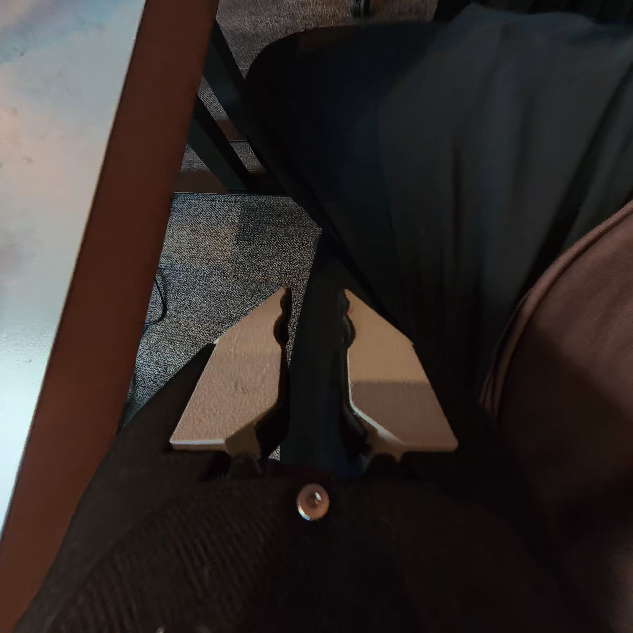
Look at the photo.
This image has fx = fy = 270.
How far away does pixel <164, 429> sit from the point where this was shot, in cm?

6.6 centimetres.

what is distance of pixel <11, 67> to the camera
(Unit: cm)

10.9 centimetres.

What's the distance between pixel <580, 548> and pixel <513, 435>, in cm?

3.7 centimetres.

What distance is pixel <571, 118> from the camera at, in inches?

5.4 inches.

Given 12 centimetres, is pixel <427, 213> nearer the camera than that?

No.

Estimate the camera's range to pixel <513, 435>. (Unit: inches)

4.5 inches.

